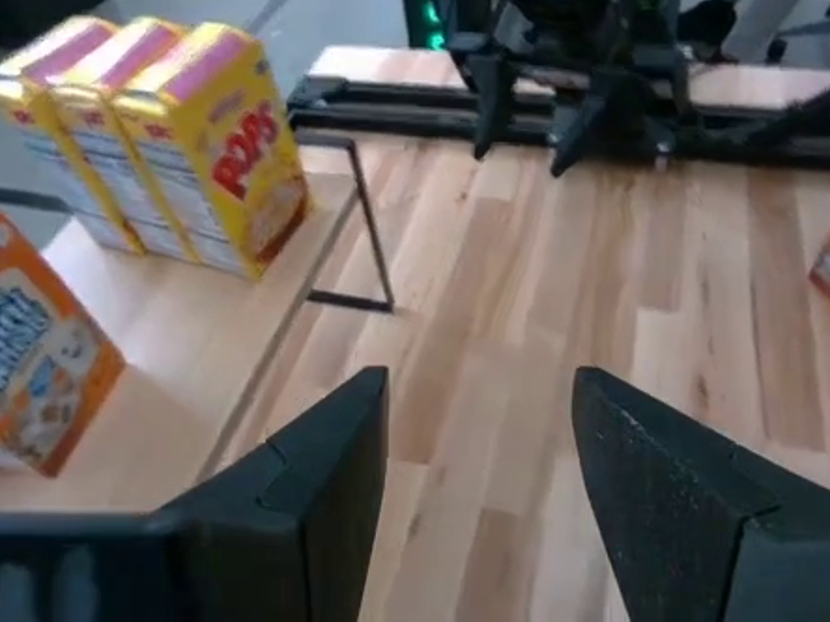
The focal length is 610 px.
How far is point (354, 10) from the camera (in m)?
2.870
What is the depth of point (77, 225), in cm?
42.1
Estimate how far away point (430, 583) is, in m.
0.387
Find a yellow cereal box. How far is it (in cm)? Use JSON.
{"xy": [199, 107], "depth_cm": 29.5}
